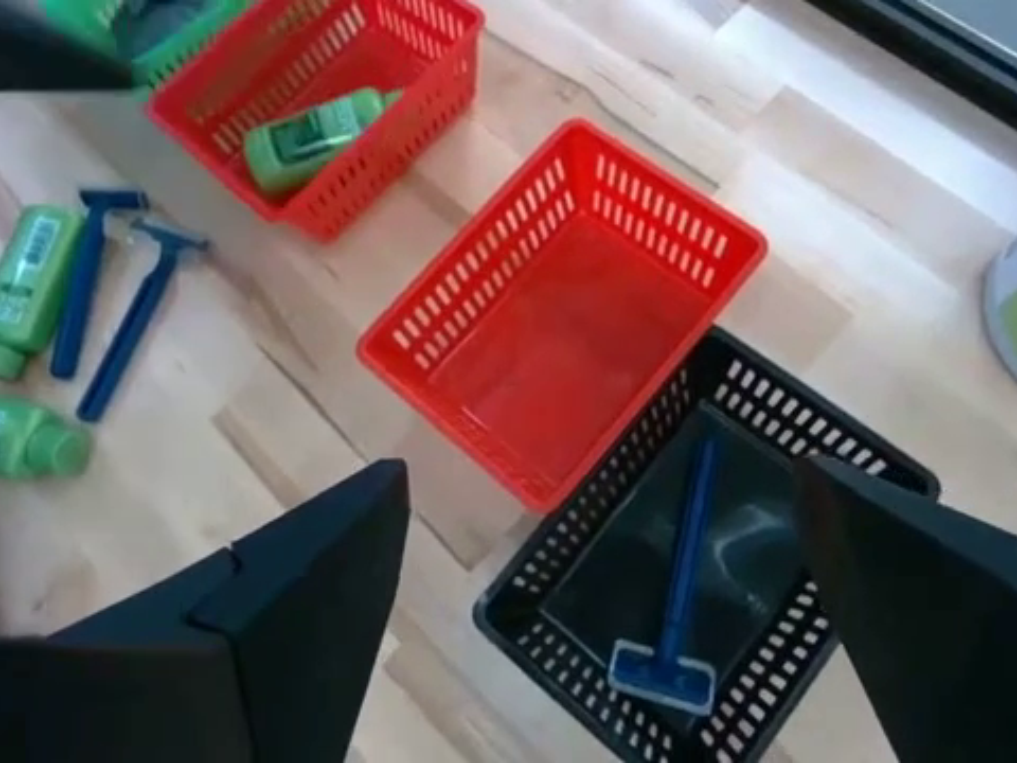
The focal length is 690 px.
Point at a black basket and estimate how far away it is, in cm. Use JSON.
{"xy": [577, 592], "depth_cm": 31.0}
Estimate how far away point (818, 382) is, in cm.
33.3
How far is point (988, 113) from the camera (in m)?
0.367
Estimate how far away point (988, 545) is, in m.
0.073
